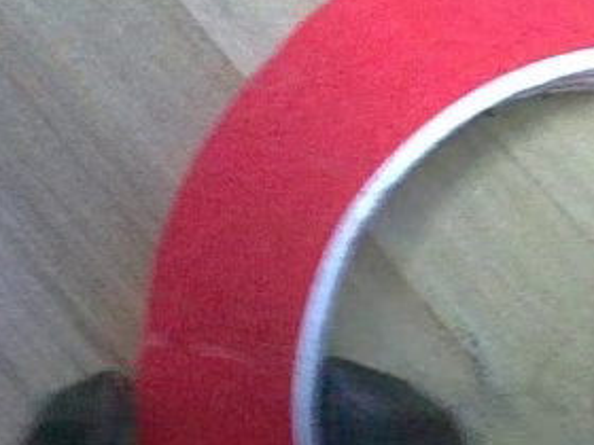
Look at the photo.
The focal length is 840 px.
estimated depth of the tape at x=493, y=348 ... 0.113m
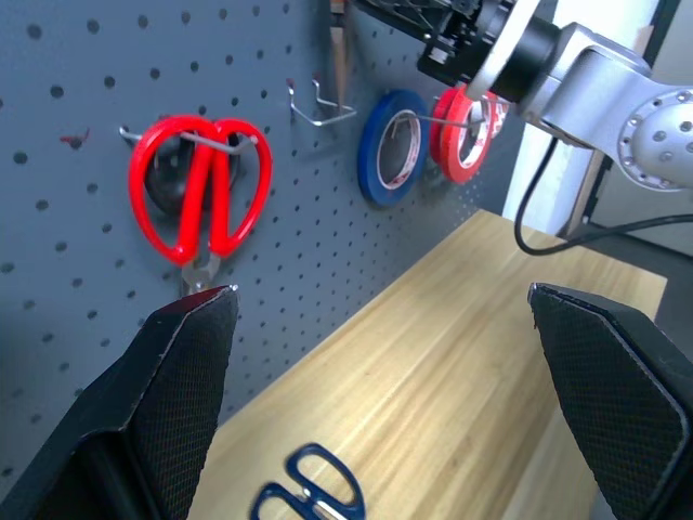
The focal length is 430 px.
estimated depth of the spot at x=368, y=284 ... 0.501m
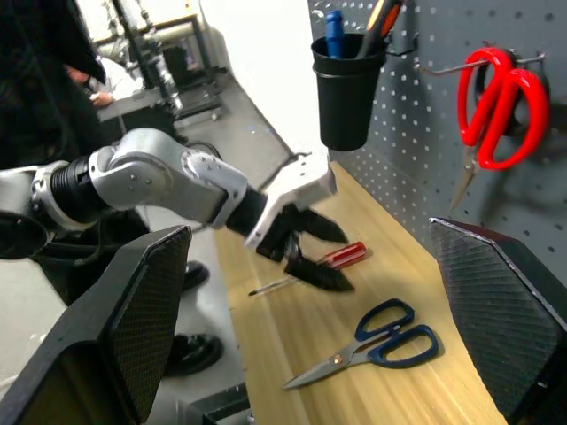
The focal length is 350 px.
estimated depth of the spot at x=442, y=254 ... 0.097m
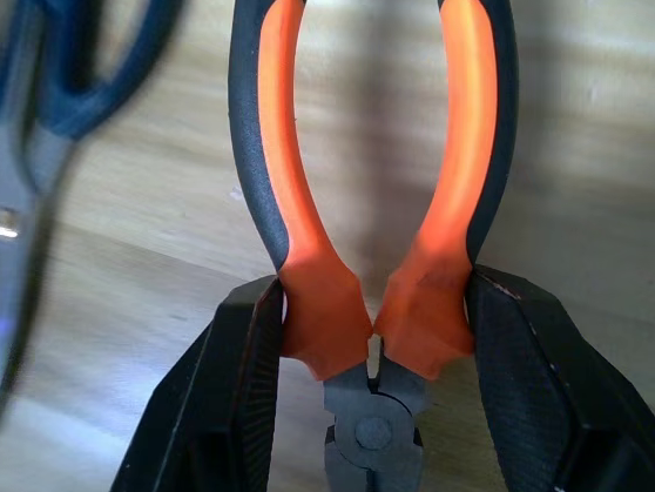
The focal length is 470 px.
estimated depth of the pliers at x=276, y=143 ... 0.084m
